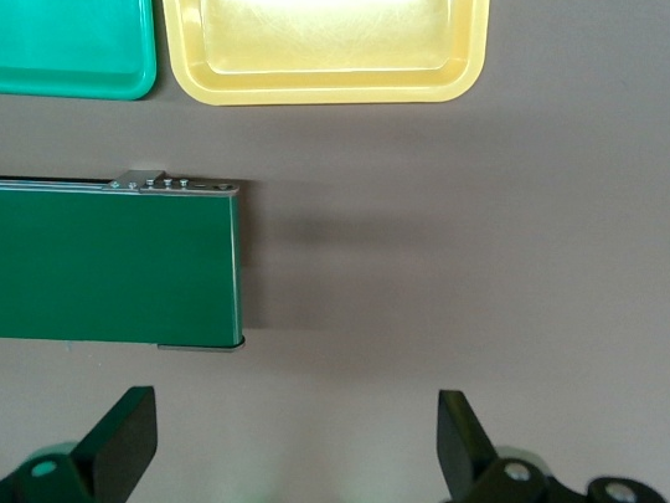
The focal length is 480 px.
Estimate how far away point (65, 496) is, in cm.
9.6
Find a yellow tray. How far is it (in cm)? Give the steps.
Location: (284, 14)
Edge pixels: (165, 16), (486, 16)
Size in pixels = 486 − 165 = 321 px
Actual size ≈ 26.3 cm
Depth = focal length × actual size ÷ size in pixels = 480 × 26.3 ÷ 321 = 39.3 cm
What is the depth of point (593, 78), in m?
0.43
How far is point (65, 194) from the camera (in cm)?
40.5
